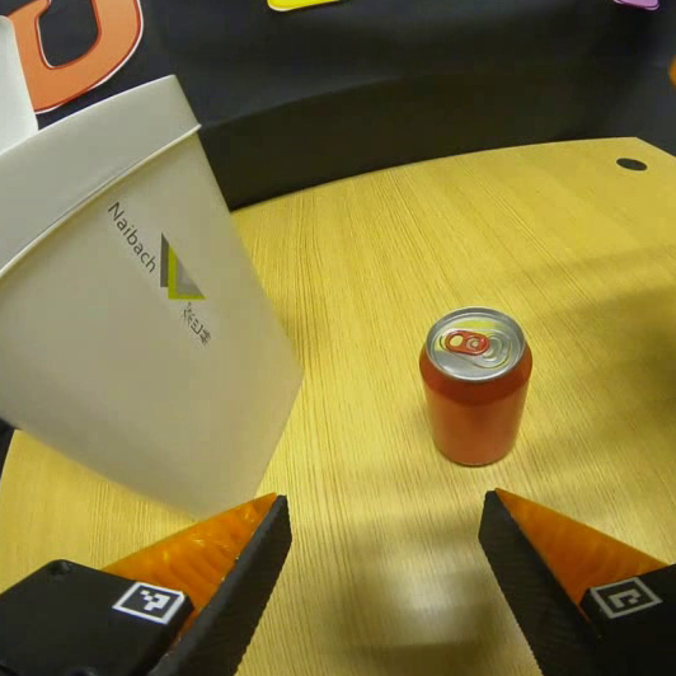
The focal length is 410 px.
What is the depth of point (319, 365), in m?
0.351
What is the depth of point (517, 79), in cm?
47.9
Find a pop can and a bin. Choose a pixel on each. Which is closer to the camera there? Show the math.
Pop can: pixel (475, 384), depth ≈ 18.8 cm
Bin: pixel (88, 304), depth ≈ 13.6 cm
Compare the depths: 13.6 < 18.8
Closer: bin
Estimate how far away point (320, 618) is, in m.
0.196
